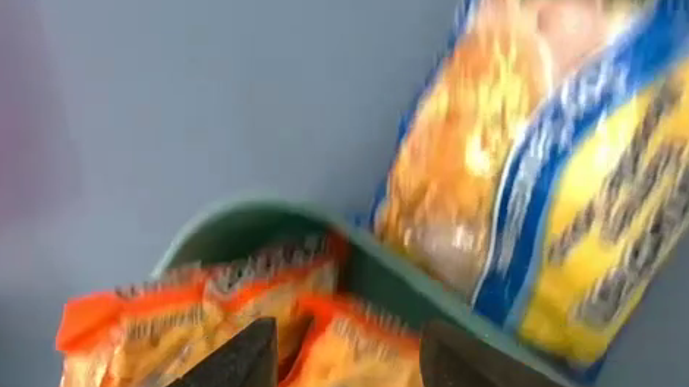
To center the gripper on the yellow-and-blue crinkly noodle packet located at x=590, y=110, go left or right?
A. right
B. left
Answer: A. right
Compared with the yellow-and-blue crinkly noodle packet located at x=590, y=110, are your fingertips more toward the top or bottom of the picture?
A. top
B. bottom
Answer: B. bottom
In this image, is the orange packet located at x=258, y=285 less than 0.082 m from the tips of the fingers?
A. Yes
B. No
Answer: A. Yes
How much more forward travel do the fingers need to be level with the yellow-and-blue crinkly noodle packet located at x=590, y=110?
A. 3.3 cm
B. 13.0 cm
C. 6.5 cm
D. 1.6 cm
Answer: C. 6.5 cm
